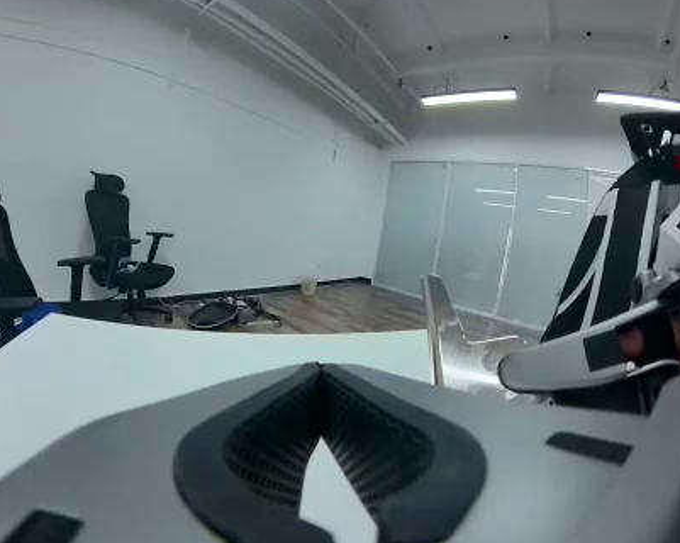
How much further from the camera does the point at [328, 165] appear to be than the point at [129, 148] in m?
1.99

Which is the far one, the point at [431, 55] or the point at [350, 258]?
point at [350, 258]

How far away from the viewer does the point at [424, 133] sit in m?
4.18

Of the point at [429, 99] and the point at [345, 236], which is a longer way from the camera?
point at [345, 236]

